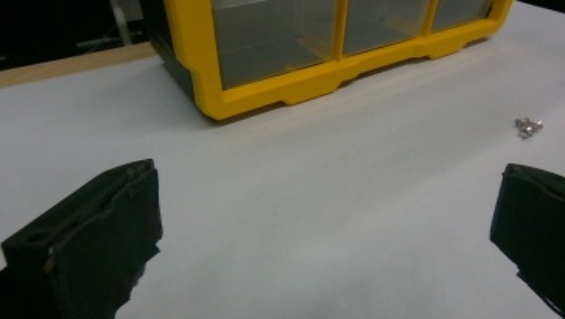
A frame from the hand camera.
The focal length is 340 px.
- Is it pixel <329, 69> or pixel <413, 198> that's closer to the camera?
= pixel <413, 198>
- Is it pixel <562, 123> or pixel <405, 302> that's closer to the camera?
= pixel <405, 302>
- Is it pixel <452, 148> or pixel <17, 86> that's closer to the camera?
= pixel <452, 148>
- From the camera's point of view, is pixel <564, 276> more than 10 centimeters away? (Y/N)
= N
